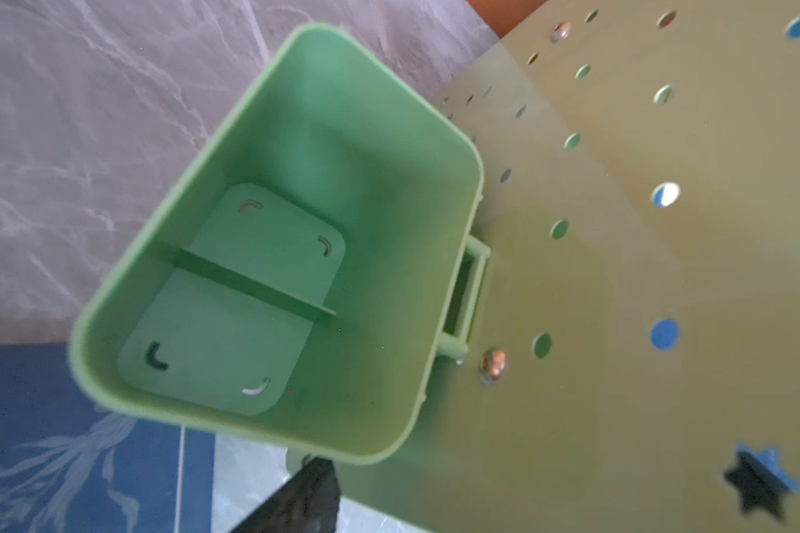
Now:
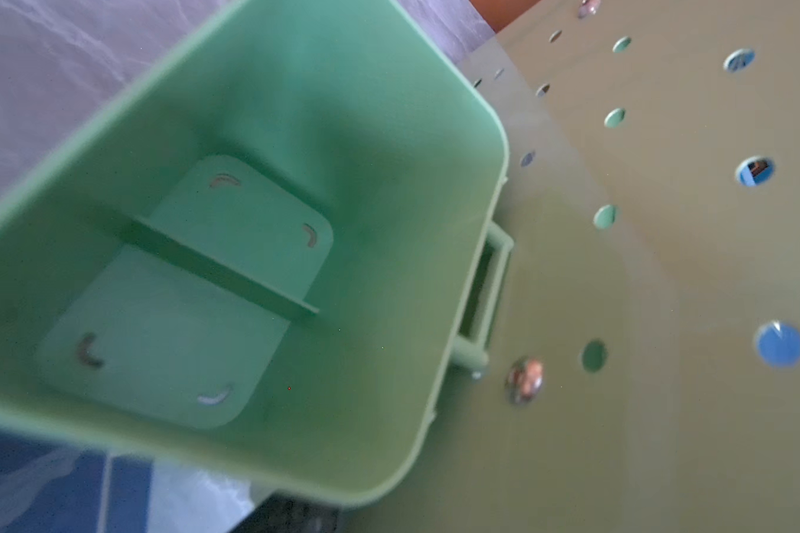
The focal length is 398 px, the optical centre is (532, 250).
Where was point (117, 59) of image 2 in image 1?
[176, 84]
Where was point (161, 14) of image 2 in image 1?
[208, 43]
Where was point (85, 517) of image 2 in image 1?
[170, 444]
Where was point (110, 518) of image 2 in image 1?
[188, 447]
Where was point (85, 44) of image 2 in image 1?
[151, 73]
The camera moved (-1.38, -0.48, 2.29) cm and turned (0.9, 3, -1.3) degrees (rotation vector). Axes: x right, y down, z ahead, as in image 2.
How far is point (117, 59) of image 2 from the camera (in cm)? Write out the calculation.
Match in image 1: (176, 84)
Lens distortion: small, but non-square pixels can throw off triangulation
Estimated depth ≈ 13.5 cm
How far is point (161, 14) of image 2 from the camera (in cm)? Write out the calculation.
Match in image 1: (208, 43)
Lens distortion: small, but non-square pixels can throw off triangulation
Estimated depth ≈ 14.7 cm
